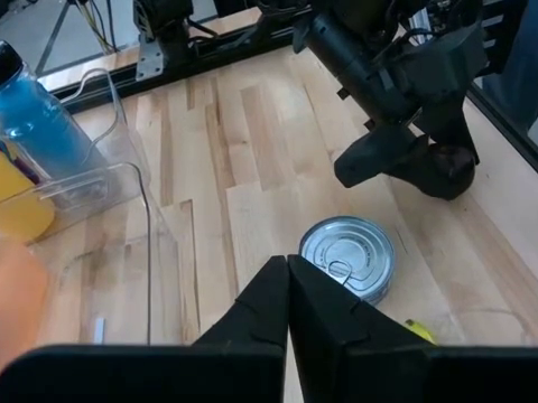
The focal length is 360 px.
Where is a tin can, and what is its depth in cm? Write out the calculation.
Pixel: (346, 245)
Edge pixels: (316, 224), (390, 277)
Apparent span = √((390 - 316)² + (277 - 224)²) = 91 px
True span ≈ 8.2 cm
Depth = focal length · true span / apparent span = 360 · 8.2 / 91 = 32.4 cm
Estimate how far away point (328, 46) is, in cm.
31.9
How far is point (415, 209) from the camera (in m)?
0.369
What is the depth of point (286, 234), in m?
0.389
